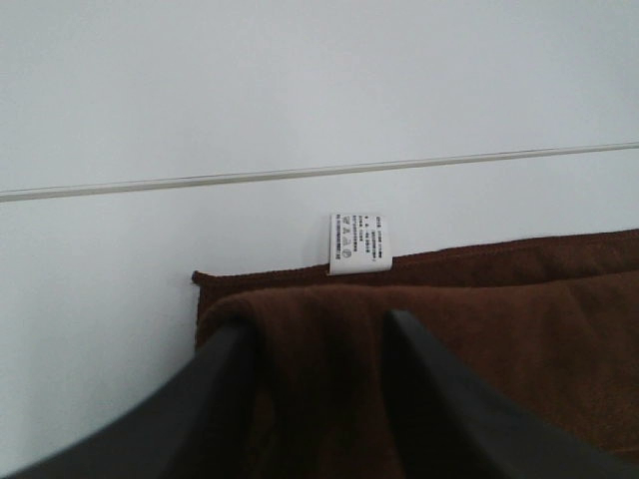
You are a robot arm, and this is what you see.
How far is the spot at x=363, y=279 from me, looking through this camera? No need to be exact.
21 centimeters.

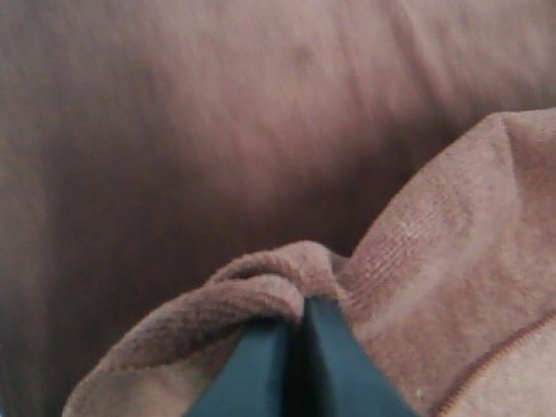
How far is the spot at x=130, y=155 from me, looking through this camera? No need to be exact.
24 centimeters.

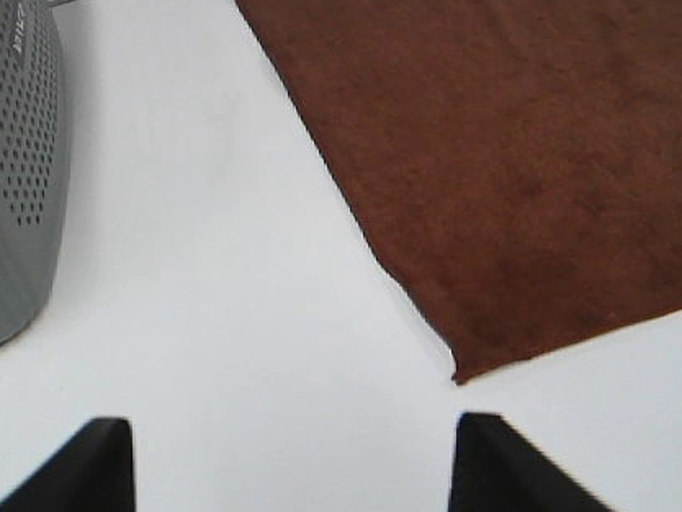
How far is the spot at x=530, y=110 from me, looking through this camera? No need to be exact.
54 centimeters.

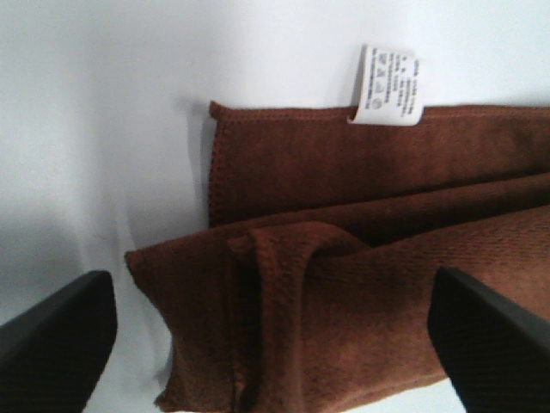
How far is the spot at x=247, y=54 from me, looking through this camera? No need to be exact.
15 centimeters.

